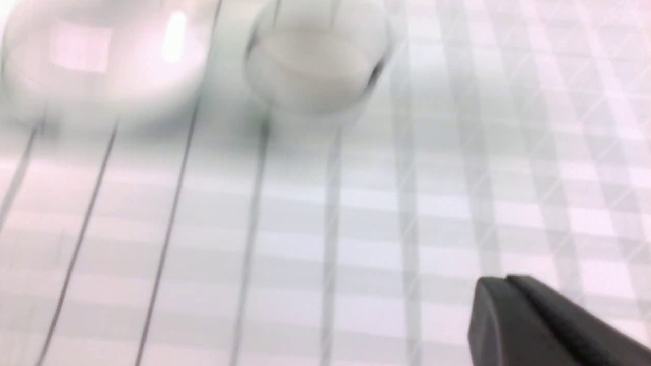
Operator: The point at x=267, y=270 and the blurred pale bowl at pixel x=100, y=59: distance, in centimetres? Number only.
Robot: 18.8
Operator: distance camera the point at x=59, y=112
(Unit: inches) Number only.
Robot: 11.7
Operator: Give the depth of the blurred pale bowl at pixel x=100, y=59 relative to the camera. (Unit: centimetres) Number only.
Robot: 32.1
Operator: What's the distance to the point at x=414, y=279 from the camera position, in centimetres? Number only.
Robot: 26.2
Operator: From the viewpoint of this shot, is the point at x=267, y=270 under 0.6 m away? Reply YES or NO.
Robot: YES
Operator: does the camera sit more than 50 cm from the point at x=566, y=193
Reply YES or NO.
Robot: NO
